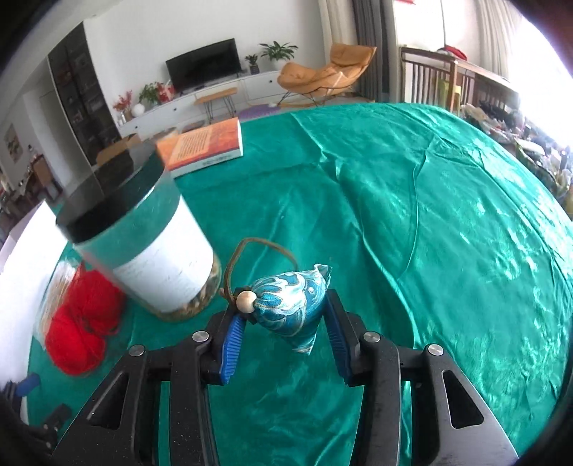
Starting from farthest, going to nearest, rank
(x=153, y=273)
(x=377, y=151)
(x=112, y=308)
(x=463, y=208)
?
1. (x=377, y=151)
2. (x=463, y=208)
3. (x=112, y=308)
4. (x=153, y=273)

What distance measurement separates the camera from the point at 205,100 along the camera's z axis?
1.97 m

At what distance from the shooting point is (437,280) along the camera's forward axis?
136mm

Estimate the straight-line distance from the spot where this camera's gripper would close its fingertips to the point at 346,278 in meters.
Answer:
0.05

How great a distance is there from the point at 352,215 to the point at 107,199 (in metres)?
0.18

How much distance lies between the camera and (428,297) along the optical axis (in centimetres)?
12.9

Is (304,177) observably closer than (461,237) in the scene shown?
No

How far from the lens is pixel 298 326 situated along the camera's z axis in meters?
0.09

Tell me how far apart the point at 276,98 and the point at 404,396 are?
2.76 m

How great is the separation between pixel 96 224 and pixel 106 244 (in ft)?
0.04

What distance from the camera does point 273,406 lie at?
10.2 centimetres

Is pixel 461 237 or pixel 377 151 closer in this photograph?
pixel 461 237

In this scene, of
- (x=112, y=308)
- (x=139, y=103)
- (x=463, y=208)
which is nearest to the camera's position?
(x=112, y=308)

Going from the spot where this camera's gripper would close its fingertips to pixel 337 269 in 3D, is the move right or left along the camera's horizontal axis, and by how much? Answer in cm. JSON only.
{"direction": "right", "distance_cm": 3.9}

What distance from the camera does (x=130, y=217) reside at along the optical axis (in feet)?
0.28

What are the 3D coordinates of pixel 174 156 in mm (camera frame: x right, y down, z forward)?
(-183, -135, 321)

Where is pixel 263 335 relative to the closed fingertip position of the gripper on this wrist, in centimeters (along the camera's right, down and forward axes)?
(-1.4, 2.8, 0.6)

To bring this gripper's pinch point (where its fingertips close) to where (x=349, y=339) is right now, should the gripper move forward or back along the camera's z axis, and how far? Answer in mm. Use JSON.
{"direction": "back", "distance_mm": 56}

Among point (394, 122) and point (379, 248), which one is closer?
point (379, 248)

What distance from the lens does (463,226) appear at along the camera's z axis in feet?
0.53

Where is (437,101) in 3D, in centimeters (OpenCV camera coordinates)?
(136.5, -119.5, 131.7)

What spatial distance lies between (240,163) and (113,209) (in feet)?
0.76

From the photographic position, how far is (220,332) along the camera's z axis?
78 millimetres

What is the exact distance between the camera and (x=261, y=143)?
325 mm

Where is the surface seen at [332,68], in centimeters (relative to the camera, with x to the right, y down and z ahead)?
(36.4, -124.5, 126.1)

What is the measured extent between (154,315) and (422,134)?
442 millimetres

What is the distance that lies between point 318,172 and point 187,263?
177mm
